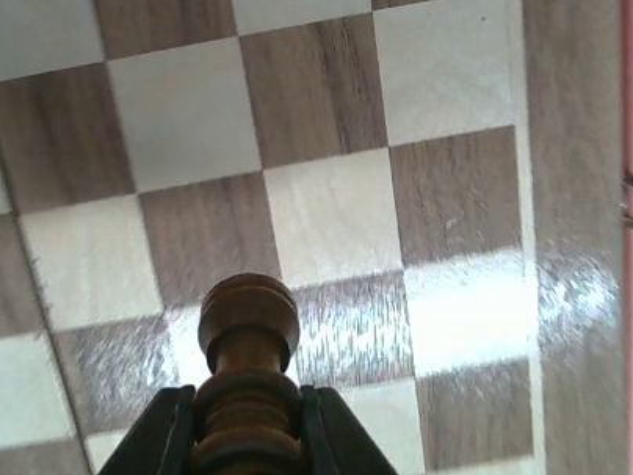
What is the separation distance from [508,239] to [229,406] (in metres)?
0.094

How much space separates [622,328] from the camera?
168 mm

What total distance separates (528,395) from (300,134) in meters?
0.093

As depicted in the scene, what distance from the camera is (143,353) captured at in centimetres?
15.1

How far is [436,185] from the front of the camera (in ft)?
0.488

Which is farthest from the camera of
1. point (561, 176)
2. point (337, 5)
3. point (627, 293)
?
point (627, 293)

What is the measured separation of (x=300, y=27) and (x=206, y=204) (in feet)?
0.149

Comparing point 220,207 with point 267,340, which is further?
point 220,207

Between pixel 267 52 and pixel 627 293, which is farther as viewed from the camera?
pixel 627 293

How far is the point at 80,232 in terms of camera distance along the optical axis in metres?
0.139

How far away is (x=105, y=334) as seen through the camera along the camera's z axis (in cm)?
14.8

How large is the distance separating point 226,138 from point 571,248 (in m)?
0.089

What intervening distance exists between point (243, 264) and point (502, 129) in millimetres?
68

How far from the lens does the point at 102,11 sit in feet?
0.410

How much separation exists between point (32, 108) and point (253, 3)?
5.4cm

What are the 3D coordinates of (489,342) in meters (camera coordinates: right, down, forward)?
(0.044, 0.027, 0.164)

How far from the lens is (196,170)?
139 millimetres

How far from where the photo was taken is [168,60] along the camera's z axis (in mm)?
130

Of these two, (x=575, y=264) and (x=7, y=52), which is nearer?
(x=7, y=52)

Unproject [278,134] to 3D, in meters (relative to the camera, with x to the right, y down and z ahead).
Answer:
(-0.009, -0.024, 0.139)

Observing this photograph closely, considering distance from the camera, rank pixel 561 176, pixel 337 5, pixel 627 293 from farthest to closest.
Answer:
1. pixel 627 293
2. pixel 561 176
3. pixel 337 5

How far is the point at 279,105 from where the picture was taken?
13.7cm

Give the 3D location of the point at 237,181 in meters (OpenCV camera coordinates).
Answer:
(-0.019, -0.013, 0.141)
